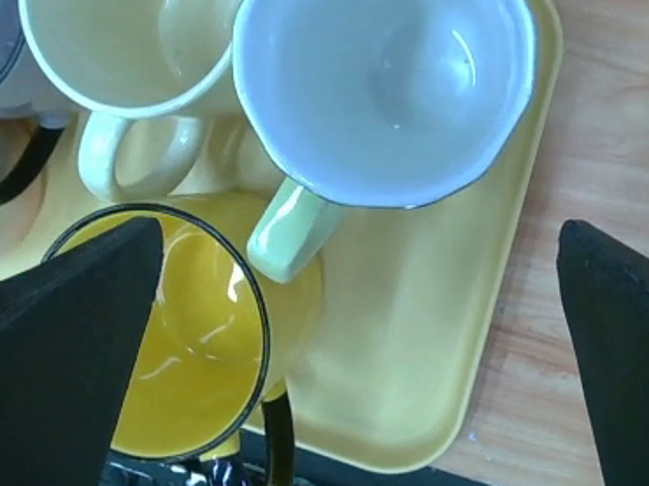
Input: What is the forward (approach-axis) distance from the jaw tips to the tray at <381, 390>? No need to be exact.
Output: 0.03 m
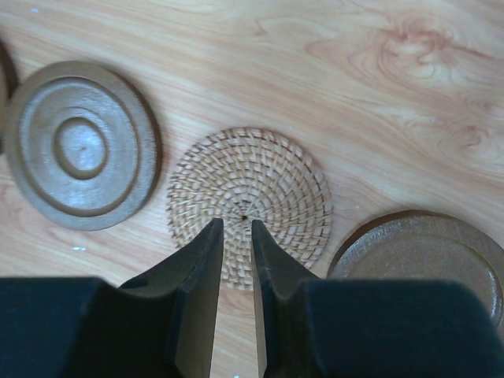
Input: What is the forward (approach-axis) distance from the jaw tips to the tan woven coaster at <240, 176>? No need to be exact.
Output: 0.05 m
